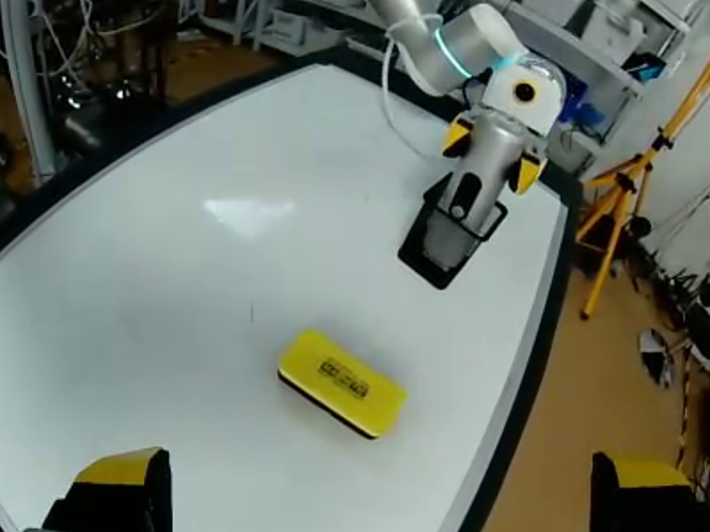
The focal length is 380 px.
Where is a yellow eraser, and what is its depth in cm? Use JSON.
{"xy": [362, 397], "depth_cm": 30.5}
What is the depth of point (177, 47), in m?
2.020
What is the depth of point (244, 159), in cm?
46.1
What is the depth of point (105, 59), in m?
1.743
